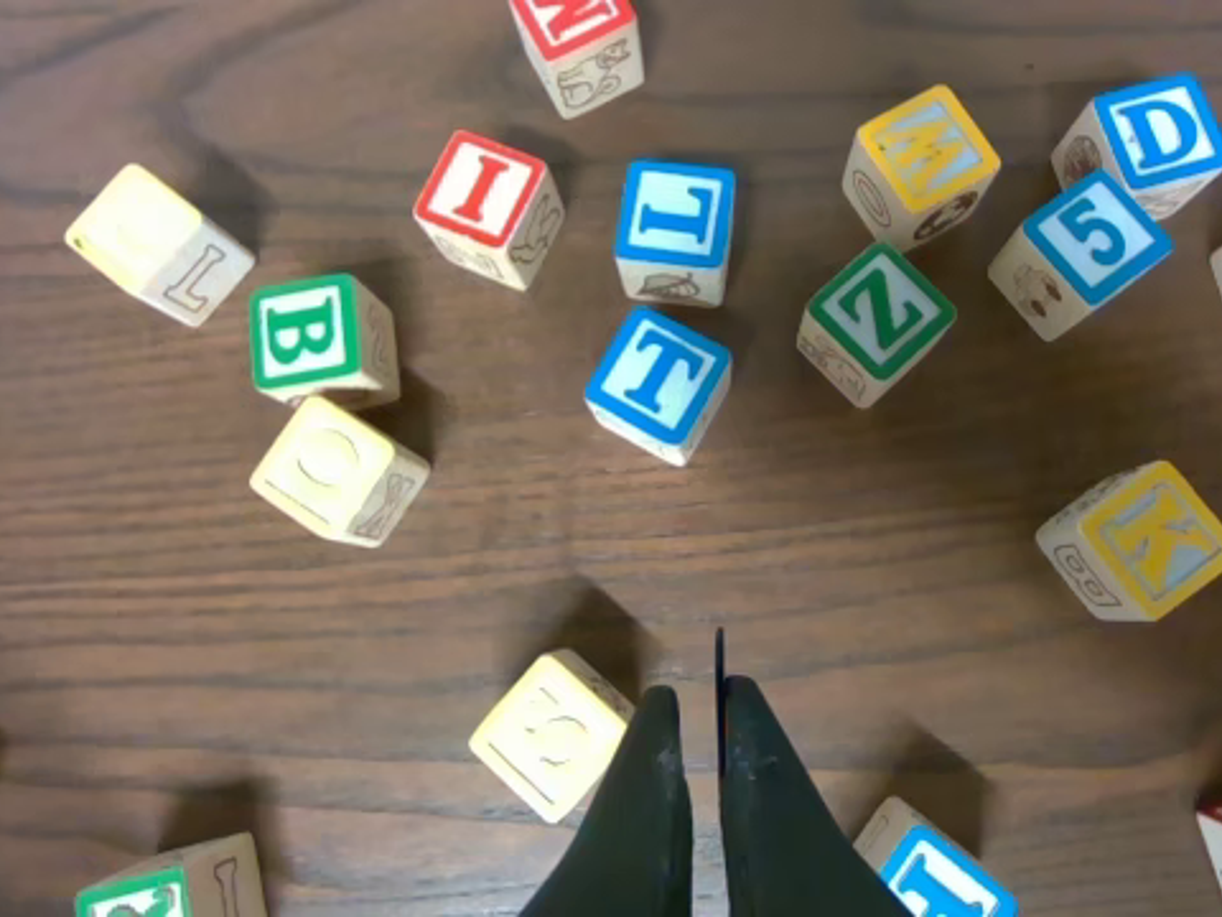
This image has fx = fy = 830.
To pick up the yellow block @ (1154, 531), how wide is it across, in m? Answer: 0.028 meters
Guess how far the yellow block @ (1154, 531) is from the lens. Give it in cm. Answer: 20.5 centimeters
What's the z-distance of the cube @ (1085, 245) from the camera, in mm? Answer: 220 millimeters
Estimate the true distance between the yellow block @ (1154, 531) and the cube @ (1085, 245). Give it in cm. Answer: 7.7 centimeters
